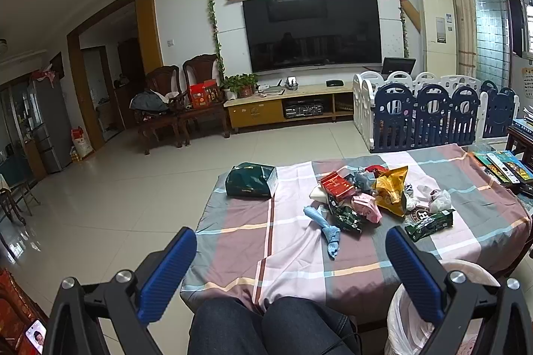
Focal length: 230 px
Would someone be mistaken to describe the dark green bag near (248, 179) as bigger than the red box near (204, 93)?
Answer: Yes.
Someone mistakenly called the smaller of these two the bigger one. Which did they call bigger, the red box near (204, 93) or the yellow snack bag near (389, 184)?
Answer: The yellow snack bag.
